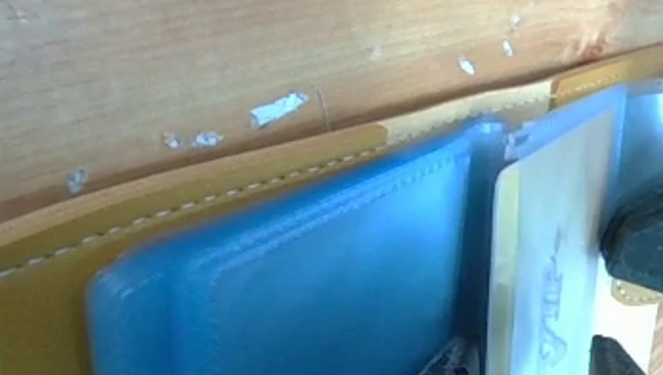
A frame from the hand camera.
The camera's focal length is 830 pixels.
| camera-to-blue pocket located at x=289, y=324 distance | 10.7 cm. |
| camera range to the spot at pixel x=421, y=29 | 12.5 cm. |
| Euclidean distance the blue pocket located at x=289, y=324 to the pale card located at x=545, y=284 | 6.2 cm. |
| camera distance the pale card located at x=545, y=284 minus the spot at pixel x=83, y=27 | 5.9 cm. |
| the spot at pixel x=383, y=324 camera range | 12.1 cm. |
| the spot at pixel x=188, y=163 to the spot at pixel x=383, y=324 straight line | 3.7 cm. |
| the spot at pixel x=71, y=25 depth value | 9.1 cm. |
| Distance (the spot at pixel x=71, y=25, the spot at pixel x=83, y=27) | 0.1 cm. |
